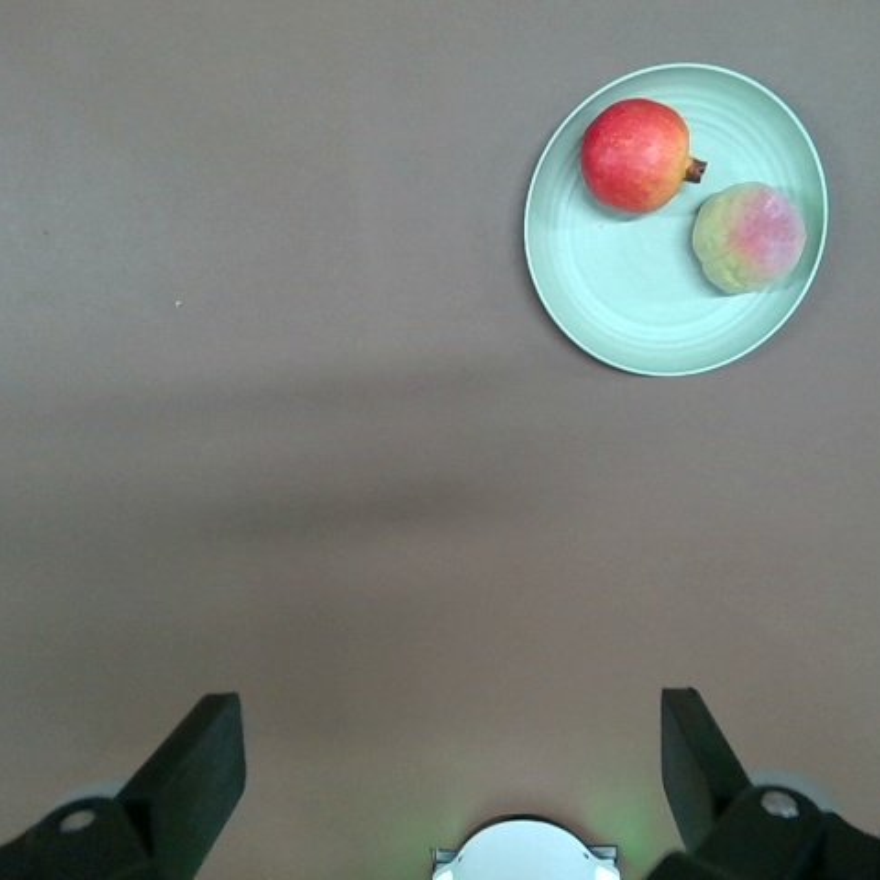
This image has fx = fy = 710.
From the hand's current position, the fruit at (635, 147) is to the right.
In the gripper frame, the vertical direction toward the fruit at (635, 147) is up.
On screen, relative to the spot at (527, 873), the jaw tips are higher.
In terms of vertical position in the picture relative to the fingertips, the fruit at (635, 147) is further up.
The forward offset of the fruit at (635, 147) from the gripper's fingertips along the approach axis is 13 in.
